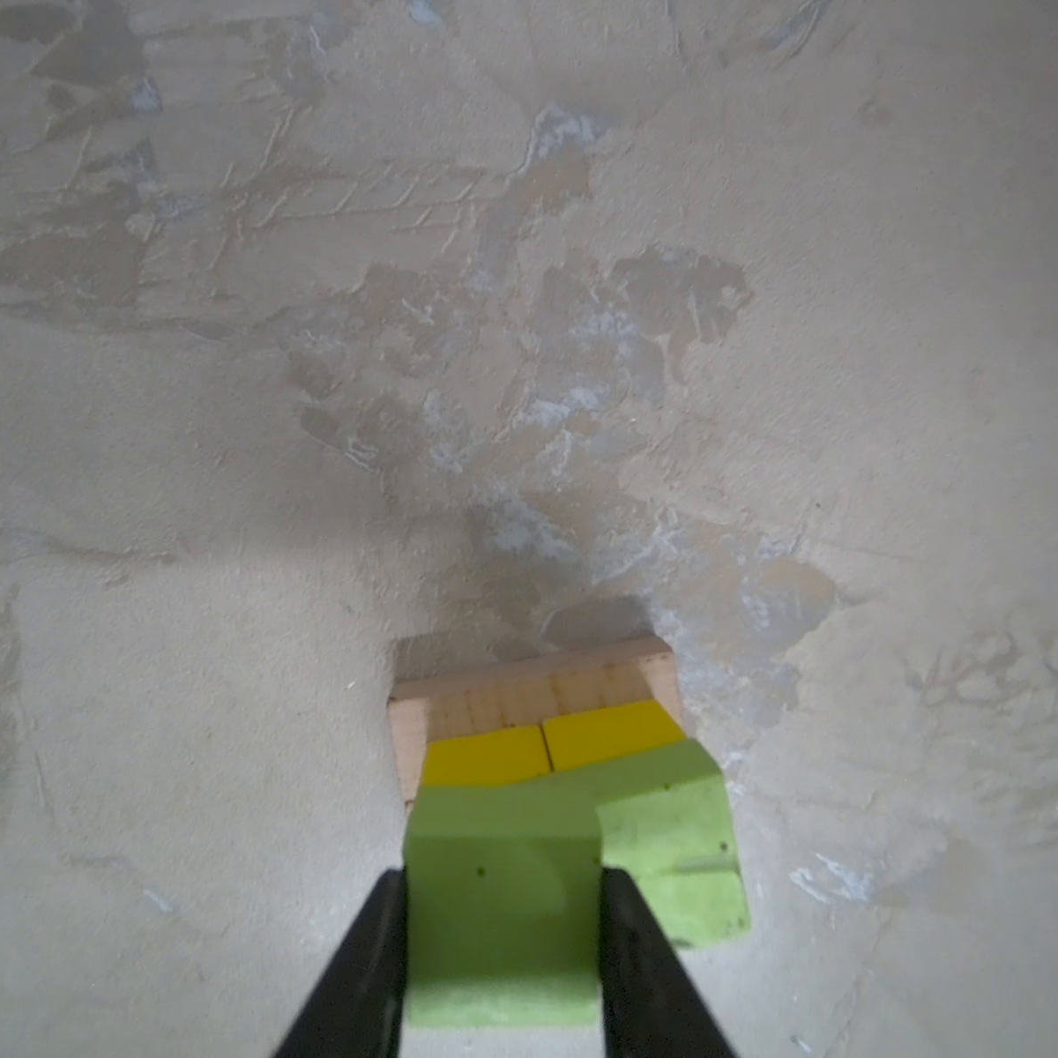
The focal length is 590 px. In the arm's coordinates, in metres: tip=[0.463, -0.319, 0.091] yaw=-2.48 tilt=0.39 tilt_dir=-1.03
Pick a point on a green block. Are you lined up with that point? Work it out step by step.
Green block: pixel (498, 924)
Where the gripper would land: (501, 853)
Gap right in the picture ≈ 0.000 m
Gap up in the picture ≈ -0.009 m
Picture right, in the arm's axes = (cos(yaw), sin(yaw)) = (cos(-2.48), sin(-2.48)) = (-0.789, -0.614)
Picture up, in the arm's axes = (-sin(yaw), cos(yaw)) = (0.614, -0.789)
Move = gap right × picture right + gap up × picture up = 0.000 × (-0.789, -0.614) + (-0.009) × (0.614, -0.789) = (-0.006, 0.007) m
Target = tip + move = (0.463, -0.319) + (-0.006, 0.007) = (0.457, -0.312) m
Length of the move = √((-0.006)² + 0.007²) = 0.009 m
Lined up (within 0.02 m)? 0.009 < 0.02, so yes
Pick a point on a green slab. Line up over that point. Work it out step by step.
Green slab: pixel (668, 825)
Where the gripper would land: (501, 853)
Gap right in the picture ≈ 0.031 m
Gap up in the picture ≈ -0.003 m
Picture right, in the arm's axes = (cos(yaw), sin(yaw)) = (cos(-2.48), sin(-2.48)) = (-0.789, -0.614)
Picture up, in the arm's axes = (-sin(yaw), cos(yaw)) = (0.614, -0.789)
Move = gap right × picture right + gap up × picture up = 0.031 × (-0.789, -0.614) + (-0.003) × (0.614, -0.789) = (-0.026, -0.017) m
Target = tip + move = (0.463, -0.319) + (-0.026, -0.017) = (0.437, -0.336) m
Length of the move = √((-0.026)² + (-0.017)²) = 0.031 m
Already lined up (within 0.02 m)? 0.031 ≥ 0.02, so no
